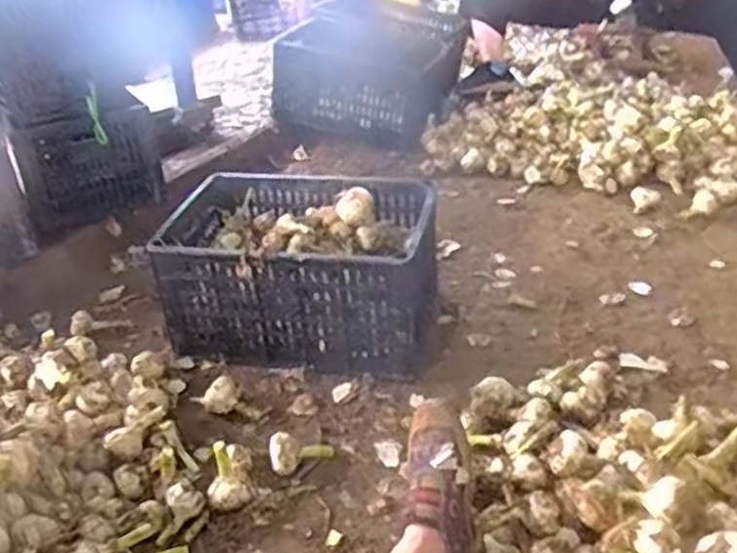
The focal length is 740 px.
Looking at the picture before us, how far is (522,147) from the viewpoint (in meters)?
1.958

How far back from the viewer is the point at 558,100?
2129mm

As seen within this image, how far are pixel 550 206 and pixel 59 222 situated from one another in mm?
1154

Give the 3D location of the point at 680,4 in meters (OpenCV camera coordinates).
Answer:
(1.050, -0.921, 2.589)

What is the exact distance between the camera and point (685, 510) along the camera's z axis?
2.778 feet

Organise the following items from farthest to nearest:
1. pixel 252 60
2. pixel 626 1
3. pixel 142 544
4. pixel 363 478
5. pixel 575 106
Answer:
1. pixel 252 60
2. pixel 626 1
3. pixel 575 106
4. pixel 363 478
5. pixel 142 544

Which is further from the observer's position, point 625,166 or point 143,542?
point 625,166

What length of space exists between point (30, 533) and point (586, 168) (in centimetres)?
146.7

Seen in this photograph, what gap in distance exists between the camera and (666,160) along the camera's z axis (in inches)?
70.46

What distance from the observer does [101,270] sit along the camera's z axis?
158.3 cm

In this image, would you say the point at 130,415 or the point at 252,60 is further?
the point at 252,60

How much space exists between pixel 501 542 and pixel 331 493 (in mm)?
239

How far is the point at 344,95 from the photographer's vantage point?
2159 millimetres

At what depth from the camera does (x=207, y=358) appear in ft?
4.247

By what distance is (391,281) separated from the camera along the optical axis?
1178 mm

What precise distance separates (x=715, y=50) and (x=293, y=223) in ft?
6.420

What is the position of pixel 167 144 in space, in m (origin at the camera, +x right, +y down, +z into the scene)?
(-0.552, -0.364, 1.984)

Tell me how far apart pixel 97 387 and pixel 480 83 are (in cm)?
174.7

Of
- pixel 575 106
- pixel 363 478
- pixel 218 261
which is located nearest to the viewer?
pixel 363 478

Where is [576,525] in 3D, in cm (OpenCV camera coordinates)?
(24.9, 30.0, 91.5)

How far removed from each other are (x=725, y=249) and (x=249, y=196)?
0.964 m

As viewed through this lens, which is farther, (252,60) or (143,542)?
(252,60)

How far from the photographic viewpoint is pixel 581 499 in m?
0.886
